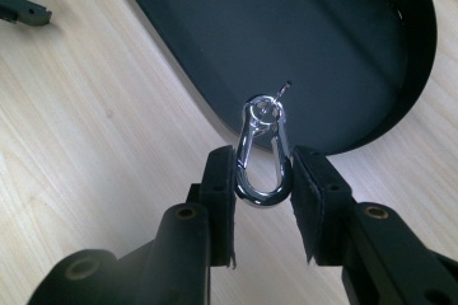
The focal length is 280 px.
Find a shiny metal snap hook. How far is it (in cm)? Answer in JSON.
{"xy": [263, 116], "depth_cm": 11.1}
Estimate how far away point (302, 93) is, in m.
0.20
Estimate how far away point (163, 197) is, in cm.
19.6
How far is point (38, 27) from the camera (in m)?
0.21
